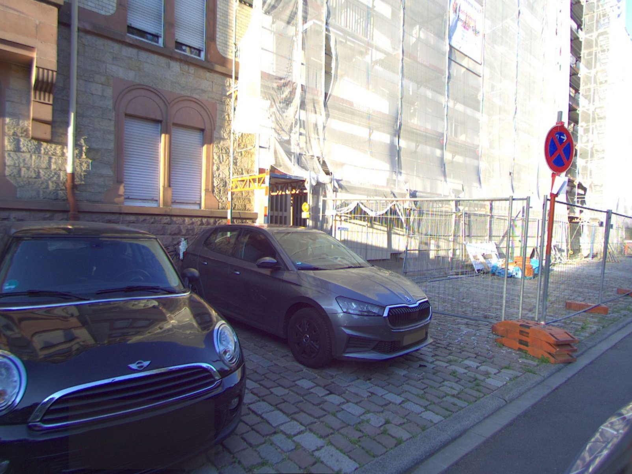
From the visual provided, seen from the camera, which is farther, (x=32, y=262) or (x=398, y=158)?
(x=398, y=158)

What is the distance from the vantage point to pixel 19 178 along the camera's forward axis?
6631mm

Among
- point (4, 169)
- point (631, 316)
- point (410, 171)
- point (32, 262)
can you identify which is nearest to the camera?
point (32, 262)

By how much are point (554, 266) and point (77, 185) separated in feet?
57.9

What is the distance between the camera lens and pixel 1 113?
21.1ft

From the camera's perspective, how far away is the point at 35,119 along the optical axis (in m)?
6.64

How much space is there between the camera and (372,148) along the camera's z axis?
34.5 feet

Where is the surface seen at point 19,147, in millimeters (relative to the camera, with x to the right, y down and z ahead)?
(-5178, -1503, 6605)

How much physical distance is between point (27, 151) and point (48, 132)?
1.55ft

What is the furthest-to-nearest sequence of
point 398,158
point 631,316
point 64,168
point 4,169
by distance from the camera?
point 398,158 → point 631,316 → point 64,168 → point 4,169

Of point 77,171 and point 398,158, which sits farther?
point 398,158

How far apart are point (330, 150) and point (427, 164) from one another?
516 centimetres

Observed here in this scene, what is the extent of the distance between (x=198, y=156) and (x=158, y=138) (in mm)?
987

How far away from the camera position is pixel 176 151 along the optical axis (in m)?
8.73

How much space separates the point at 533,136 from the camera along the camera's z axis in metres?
22.0

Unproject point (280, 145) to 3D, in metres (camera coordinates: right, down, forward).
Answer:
(-0.78, -1.90, 8.42)

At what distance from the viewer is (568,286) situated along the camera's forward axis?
11144mm

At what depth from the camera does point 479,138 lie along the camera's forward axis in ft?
58.3

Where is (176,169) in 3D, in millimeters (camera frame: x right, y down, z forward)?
(-3177, -1471, 8753)

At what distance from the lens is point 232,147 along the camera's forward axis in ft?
31.1

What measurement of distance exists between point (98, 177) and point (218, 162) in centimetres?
268

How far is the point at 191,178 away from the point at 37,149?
3.05 m

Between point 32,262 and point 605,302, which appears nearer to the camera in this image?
point 32,262
